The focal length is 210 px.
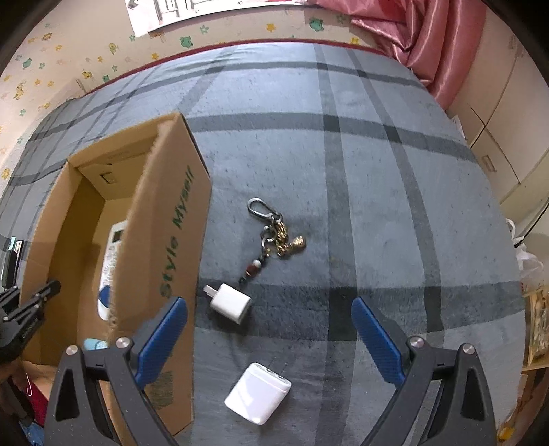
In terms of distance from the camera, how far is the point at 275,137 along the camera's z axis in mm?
301

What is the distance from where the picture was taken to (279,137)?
30.1cm

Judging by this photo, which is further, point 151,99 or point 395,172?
point 151,99

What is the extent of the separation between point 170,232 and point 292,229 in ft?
0.423

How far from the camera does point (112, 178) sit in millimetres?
238

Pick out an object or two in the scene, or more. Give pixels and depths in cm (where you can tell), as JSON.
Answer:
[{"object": "bed", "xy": [376, 171], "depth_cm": 26.2}, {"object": "keyring", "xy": [273, 237]}, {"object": "larger charger", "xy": [258, 392], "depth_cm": 14.5}, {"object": "small charger", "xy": [231, 303], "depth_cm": 18.1}]

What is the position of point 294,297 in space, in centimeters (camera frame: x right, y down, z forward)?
(2.3, 5.8, 20.1)

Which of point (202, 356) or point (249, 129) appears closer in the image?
point (202, 356)

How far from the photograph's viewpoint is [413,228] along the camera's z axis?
8.64 inches

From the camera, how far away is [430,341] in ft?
0.525

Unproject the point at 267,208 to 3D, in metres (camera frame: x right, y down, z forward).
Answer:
(-0.005, -0.036, 0.247)

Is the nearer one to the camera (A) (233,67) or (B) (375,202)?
(B) (375,202)

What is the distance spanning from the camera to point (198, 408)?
6.00 inches

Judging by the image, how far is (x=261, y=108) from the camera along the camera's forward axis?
0.342m

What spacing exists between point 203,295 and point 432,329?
0.833 ft

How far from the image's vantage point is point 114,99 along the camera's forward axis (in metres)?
0.482

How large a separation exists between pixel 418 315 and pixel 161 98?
2.243 ft

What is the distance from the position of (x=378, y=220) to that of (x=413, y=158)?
15.9cm
